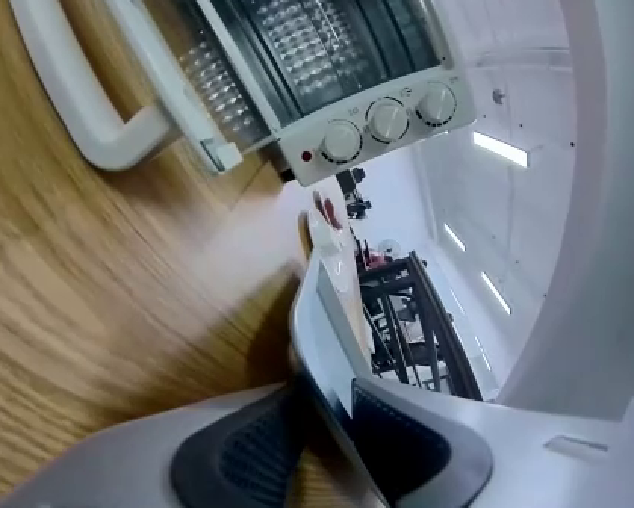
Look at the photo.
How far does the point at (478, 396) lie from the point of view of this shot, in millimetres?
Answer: 569 millimetres
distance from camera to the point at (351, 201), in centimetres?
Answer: 324.9 centimetres
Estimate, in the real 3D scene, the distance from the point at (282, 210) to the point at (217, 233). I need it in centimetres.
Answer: 14.2 centimetres
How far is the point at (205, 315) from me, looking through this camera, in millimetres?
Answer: 117 millimetres
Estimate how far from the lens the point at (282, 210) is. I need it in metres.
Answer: 0.286 metres
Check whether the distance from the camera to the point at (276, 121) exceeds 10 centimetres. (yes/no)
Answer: yes
